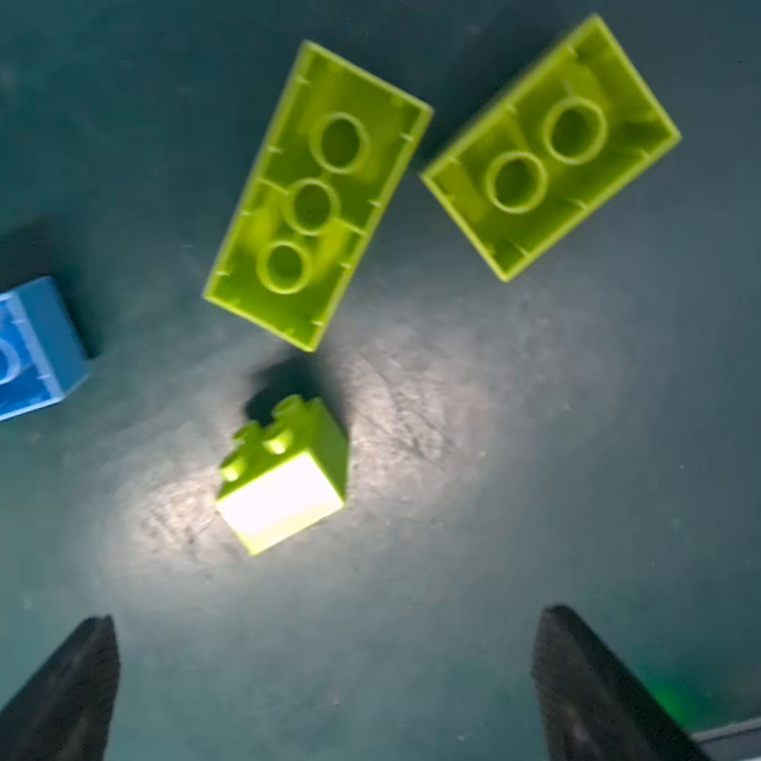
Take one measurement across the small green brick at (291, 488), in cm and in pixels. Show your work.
True size ≈ 3.7 cm
Edges: (248, 421), (315, 525)
Size in pixels = √((315 - 248)² + (525 - 421)²) = 124 px
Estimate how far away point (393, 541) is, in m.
0.189
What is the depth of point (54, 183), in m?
0.168
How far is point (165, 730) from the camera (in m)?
0.224
